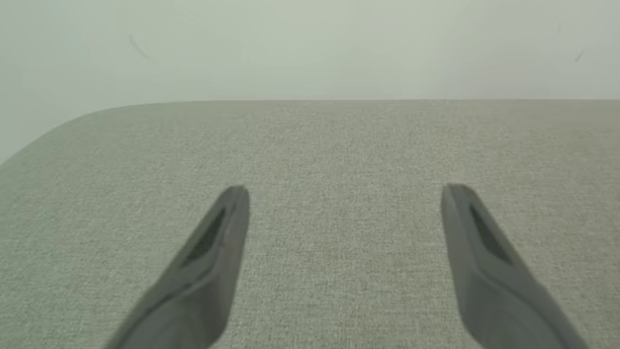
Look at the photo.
distance from camera to the point at <101, 139> = 45 cm.
distance from camera to the point at <63, 198> = 36 cm.
distance from camera to the point at <166, 179> = 36 cm.
distance from camera to the point at <527, 141> = 37 cm.
distance from camera to the point at <590, 312> = 23 cm.
